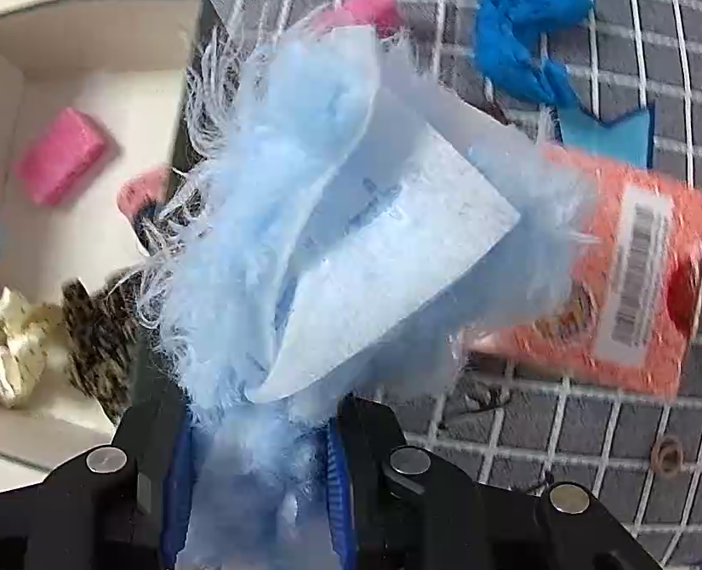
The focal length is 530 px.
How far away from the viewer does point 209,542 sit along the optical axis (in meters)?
0.099

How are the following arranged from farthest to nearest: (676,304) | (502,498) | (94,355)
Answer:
(94,355)
(676,304)
(502,498)

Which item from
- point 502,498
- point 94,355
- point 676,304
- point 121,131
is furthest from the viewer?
point 121,131

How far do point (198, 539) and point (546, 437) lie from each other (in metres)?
0.262

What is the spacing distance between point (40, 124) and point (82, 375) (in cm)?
21.1

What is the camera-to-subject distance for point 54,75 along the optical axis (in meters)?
0.358

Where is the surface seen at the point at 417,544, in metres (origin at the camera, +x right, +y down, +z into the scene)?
(0.011, 0.037, 0.068)

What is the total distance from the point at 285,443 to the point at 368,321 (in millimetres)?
30

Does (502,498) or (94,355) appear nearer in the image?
(502,498)

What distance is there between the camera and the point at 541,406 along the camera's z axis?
0.309m

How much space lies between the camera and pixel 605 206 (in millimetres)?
172

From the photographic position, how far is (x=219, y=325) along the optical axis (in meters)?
0.093

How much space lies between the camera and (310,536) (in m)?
0.102

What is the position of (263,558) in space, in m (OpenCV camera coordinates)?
(-0.017, 0.060, 0.103)

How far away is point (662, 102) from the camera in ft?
1.036

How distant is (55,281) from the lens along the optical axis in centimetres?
34.5

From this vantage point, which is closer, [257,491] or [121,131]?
[257,491]

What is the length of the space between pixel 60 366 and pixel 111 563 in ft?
1.025

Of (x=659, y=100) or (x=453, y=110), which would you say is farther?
(x=659, y=100)

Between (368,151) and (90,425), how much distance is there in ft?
1.089

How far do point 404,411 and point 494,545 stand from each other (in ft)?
0.812

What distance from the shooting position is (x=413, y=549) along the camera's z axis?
70mm

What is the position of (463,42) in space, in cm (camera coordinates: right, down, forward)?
(8.4, -16.6, 33.5)
